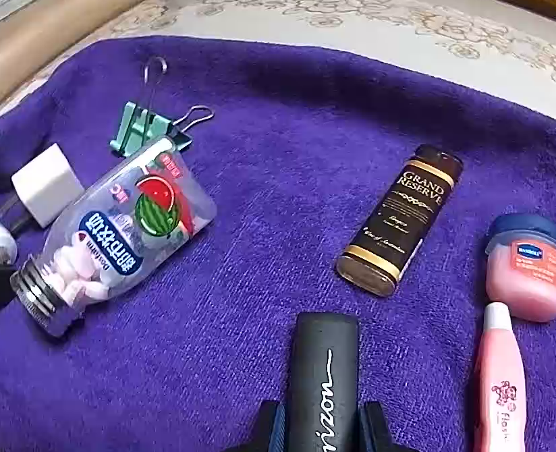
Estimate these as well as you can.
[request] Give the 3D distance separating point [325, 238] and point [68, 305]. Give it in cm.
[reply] 10.0 cm
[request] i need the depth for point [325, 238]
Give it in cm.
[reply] 15.9 cm
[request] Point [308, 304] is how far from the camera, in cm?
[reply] 14.2 cm
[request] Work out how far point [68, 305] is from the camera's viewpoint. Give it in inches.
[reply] 5.3 in
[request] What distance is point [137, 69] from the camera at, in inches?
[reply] 9.5 in
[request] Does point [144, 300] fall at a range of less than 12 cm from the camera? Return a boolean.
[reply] False
